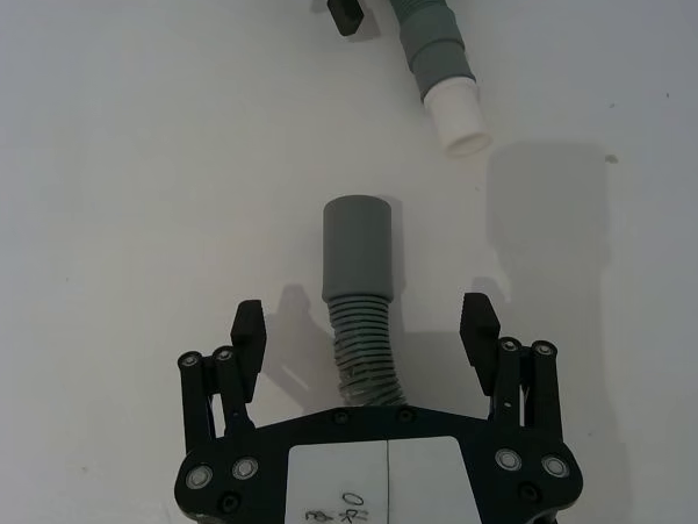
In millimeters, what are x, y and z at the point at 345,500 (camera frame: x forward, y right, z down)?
(94, -1, 49)

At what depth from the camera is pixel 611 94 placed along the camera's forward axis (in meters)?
0.197

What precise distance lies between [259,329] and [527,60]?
169 mm

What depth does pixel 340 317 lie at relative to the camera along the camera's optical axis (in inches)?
6.42

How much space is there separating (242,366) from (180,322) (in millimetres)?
59

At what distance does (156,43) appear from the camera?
9.33 inches

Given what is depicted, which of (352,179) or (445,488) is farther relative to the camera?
(352,179)

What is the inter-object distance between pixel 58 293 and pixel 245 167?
0.103 meters

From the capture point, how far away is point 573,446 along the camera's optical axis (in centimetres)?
16.4

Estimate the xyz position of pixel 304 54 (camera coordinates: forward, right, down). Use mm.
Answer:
(223, -22, -103)

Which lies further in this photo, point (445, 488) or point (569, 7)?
point (569, 7)

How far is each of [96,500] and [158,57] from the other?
20.8 cm

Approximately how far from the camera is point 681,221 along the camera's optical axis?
0.179 metres

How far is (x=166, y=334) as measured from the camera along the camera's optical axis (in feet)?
0.639

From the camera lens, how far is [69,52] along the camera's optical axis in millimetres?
243

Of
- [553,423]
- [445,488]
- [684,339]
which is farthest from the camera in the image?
[684,339]

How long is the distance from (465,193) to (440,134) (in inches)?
1.15

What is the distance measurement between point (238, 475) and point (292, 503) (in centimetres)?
1.6

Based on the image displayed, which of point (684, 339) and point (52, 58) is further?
point (52, 58)

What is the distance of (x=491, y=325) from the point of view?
15.7 cm

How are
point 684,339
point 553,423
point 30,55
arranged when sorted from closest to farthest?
point 553,423
point 684,339
point 30,55

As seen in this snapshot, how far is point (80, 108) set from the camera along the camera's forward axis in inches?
9.14

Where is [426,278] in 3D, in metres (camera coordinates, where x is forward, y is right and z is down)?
(0.187, 0.032, 0.007)
